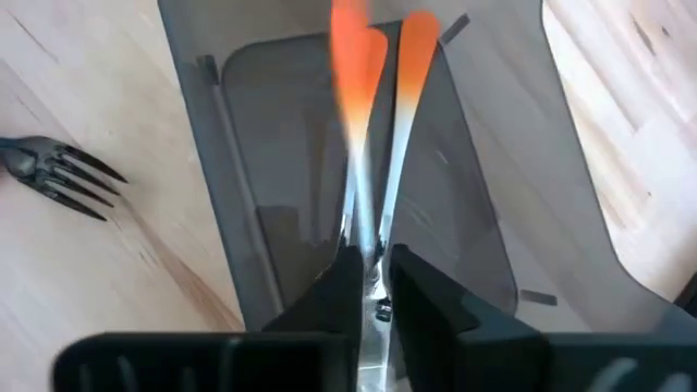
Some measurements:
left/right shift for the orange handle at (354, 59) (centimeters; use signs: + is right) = -0.7
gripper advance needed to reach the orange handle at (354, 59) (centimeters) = 9.3
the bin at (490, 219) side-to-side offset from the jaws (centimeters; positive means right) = +6.8
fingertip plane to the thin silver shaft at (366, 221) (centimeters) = 5.6
